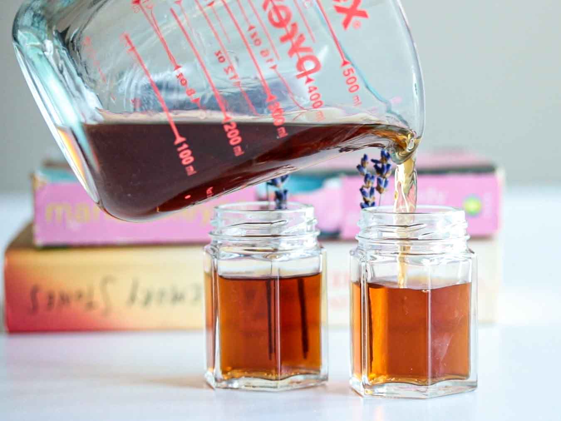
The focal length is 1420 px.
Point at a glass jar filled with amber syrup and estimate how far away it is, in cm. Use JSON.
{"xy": [413, 305], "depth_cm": 48.9}
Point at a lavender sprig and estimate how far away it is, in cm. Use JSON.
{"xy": [373, 177], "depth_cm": 53.1}
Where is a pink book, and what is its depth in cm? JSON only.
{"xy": [306, 188], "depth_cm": 61.5}
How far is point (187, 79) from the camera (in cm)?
44.7
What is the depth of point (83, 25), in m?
0.448
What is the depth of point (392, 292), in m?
0.491
